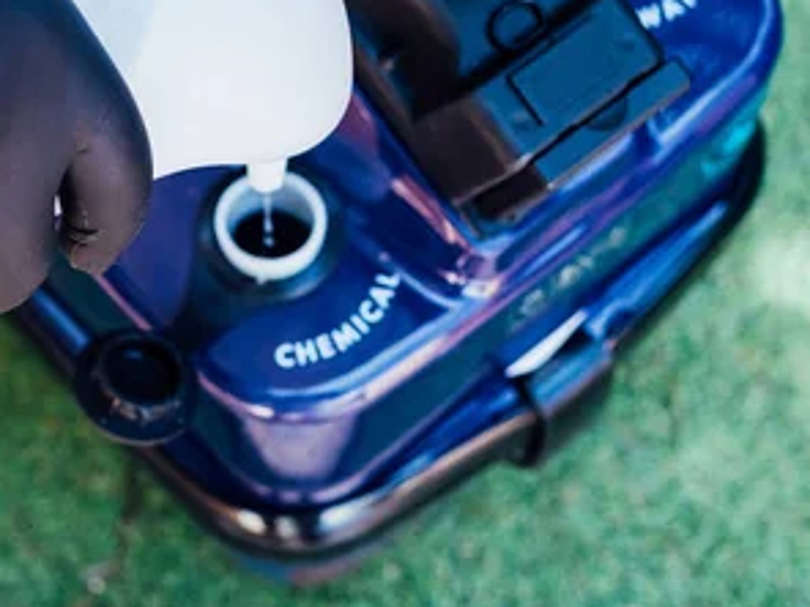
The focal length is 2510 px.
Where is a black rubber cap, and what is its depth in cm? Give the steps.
Location: (135, 386)
Opposite edges: (83, 351), (184, 422)
Apparent size = √((184 - 83)² + (422 - 351)²) = 123 px
Physical size ≈ 4.1 cm
Distance = focal length × physical size / apparent size = 2510 × 4.1 / 123 = 83.7 cm
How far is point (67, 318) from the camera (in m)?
0.92
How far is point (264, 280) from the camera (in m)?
0.82
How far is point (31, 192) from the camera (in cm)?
66.7
